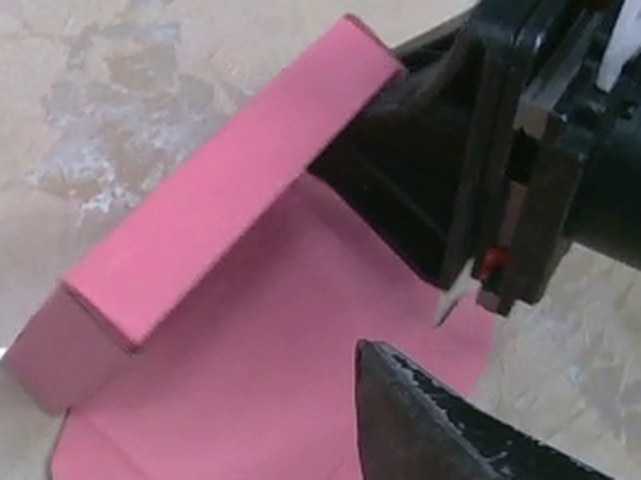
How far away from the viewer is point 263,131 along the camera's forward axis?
0.23 metres

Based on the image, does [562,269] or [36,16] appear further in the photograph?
[562,269]

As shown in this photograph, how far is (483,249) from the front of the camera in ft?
0.80

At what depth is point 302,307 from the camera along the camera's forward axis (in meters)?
0.31

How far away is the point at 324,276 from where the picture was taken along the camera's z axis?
32.1cm

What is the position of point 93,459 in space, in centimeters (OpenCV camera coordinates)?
(-7.0, 6.7, 25.8)

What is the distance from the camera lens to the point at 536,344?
35.8 centimetres

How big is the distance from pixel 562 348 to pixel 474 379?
4.9cm

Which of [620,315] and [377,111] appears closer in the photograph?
[377,111]

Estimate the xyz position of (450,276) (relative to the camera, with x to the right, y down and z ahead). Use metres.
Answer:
(0.037, 0.010, 0.256)

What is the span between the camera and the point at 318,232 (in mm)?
326

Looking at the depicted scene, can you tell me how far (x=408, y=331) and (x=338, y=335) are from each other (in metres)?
0.03

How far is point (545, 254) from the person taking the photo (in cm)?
22.3

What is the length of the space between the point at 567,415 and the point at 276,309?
129 millimetres

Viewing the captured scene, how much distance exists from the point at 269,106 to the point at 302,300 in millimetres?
97

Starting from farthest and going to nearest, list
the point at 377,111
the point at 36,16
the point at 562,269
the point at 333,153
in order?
1. the point at 562,269
2. the point at 36,16
3. the point at 333,153
4. the point at 377,111

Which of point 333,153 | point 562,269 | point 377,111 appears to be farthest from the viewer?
point 562,269

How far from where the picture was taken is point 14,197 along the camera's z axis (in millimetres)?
273

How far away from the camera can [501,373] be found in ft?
1.13

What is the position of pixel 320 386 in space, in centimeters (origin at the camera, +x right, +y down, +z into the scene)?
(-0.1, 5.1, 30.5)

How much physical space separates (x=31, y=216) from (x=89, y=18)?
0.275 ft

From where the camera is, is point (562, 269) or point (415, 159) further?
point (562, 269)
